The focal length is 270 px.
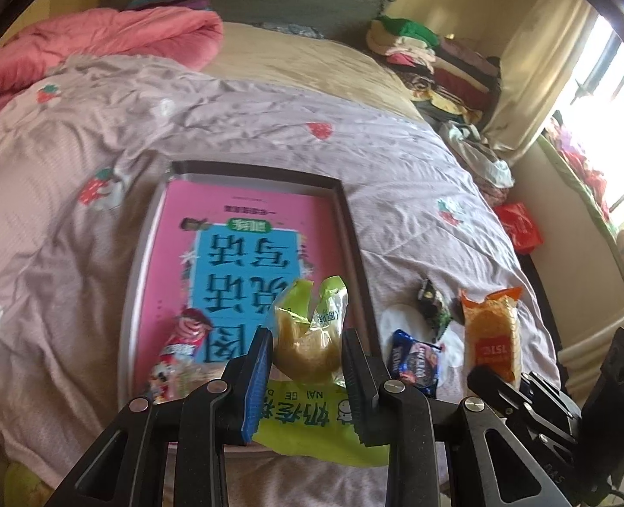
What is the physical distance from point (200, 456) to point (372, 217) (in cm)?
36.2

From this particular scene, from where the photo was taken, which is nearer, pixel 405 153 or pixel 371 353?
pixel 371 353

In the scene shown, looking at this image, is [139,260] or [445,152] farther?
[445,152]

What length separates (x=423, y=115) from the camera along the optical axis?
1.433 m

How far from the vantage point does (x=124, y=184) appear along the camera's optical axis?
0.275m

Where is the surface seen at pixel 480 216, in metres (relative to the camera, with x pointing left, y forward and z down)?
(-0.370, 0.499, -0.086)

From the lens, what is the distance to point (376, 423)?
0.065 metres

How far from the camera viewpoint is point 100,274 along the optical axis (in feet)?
0.683

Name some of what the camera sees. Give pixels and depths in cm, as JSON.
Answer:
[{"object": "tray", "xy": [321, 230], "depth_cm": 32.6}, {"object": "green pastry pack", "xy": [310, 339], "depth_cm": 10.9}]

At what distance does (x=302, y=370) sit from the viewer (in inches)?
4.15

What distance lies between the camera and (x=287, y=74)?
70.0 centimetres

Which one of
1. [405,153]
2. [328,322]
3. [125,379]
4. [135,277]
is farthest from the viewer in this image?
[405,153]

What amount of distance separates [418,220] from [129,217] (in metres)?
0.410

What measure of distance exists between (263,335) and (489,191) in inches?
62.41

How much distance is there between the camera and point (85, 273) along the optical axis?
206mm

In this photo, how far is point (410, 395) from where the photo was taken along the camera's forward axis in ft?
0.231

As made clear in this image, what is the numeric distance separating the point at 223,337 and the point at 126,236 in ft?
0.527

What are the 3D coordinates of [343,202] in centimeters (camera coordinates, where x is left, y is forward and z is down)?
(-3.9, 33.4, -6.5)
